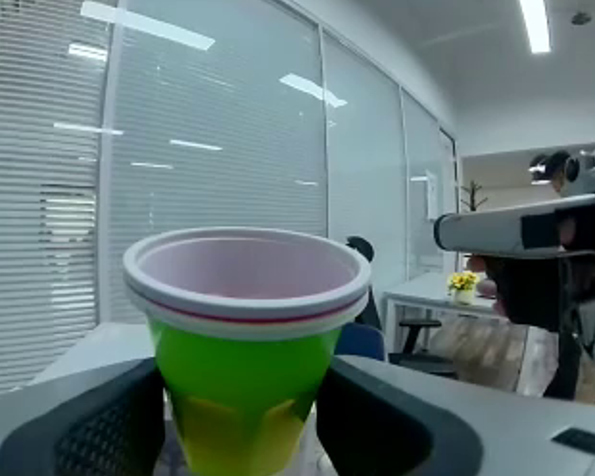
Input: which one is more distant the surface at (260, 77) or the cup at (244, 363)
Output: surface at (260, 77)
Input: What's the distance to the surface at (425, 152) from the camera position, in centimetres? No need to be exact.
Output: 294
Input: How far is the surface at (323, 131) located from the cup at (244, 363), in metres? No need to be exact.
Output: 1.63
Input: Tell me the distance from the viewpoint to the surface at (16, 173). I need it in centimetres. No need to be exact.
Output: 55
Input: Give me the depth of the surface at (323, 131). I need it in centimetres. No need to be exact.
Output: 157
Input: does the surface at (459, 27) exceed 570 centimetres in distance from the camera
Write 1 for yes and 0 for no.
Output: 0
